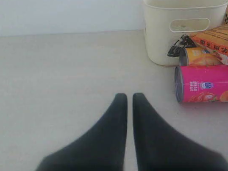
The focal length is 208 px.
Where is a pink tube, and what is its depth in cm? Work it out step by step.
Pixel: (224, 90)
Endpoints: (220, 65), (221, 102)
Size in the image = sqrt((221 - 220)^2 + (102 - 65)^2) = 37 px
Real size ≈ 6.3 cm
Distance from the camera = focal length * real size / size in the image = 208 * 6.3 / 37 = 35.4 cm
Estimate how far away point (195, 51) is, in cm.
41.4
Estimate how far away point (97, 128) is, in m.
0.079
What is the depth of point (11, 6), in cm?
62.5
